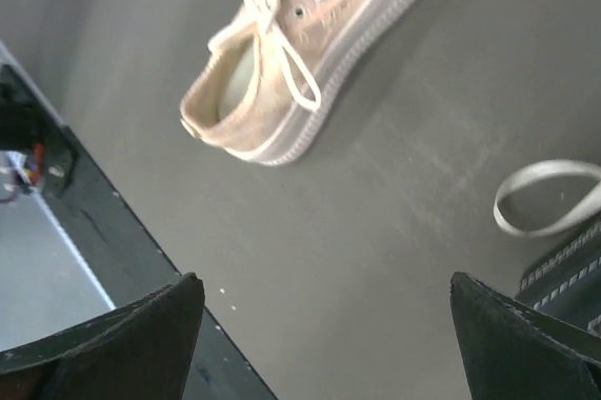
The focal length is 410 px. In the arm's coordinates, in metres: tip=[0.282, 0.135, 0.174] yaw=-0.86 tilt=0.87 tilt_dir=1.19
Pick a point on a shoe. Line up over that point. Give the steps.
Shoe: at (260, 99)
Going straight down, the gripper lands at: (439, 229)
Gap right in the image ≈ -0.107 m
Gap up in the image ≈ 0.087 m
Image right, in the arm's axes = (cos(yaw), sin(yaw)) = (cos(-0.86), sin(-0.86)) = (0.652, -0.758)
Image up, in the arm's axes = (-sin(yaw), cos(yaw)) = (0.758, 0.652)
Move = gap right · image right + gap up · image up = -0.107 · (0.652, -0.758) + 0.087 · (0.758, 0.652) = (-0.004, 0.138) m
New position = tip + move = (0.282, 0.135) + (-0.004, 0.138) = (0.278, 0.273) m
Length of the move = √((-0.004)² + 0.138²) = 0.138 m
Already lined up (within 0.02 m)? 0.138 ≥ 0.02, so no
